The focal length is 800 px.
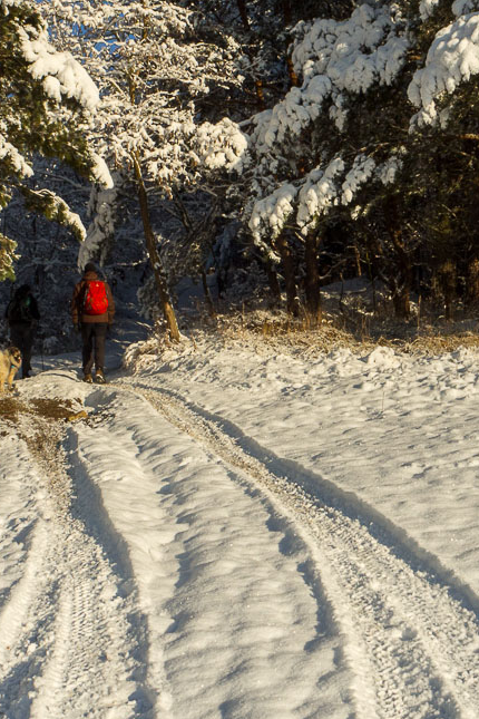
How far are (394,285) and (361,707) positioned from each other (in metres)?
16.0

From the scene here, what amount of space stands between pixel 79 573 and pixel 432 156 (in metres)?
11.8

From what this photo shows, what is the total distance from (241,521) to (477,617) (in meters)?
2.25

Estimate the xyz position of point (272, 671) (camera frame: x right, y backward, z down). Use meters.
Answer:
(0.16, -4.31, 1.60)

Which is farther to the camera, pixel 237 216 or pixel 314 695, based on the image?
pixel 237 216

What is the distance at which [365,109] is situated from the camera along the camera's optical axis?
1489cm

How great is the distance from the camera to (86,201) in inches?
1023

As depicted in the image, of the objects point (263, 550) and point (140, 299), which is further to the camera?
point (140, 299)

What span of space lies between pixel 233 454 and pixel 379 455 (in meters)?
1.59

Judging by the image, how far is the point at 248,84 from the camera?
19.2 metres

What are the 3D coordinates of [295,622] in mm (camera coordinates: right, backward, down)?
(313, -4848, 1523)

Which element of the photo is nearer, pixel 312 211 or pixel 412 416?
pixel 412 416

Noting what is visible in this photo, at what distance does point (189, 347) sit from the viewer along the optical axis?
54.0 ft

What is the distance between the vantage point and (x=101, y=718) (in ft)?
12.9

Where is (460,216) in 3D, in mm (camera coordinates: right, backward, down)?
(4798, -17929, -3158)

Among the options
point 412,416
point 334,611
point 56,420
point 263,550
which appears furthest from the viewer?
point 56,420

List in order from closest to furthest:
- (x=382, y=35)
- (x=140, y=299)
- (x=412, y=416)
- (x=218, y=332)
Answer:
1. (x=412, y=416)
2. (x=382, y=35)
3. (x=218, y=332)
4. (x=140, y=299)

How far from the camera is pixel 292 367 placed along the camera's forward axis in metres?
13.0

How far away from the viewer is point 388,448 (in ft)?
27.0

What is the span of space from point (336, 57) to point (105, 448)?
9.12 metres

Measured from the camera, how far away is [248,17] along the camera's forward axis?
19.4 m

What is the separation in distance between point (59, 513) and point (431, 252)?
540 inches

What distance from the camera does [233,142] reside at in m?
16.4
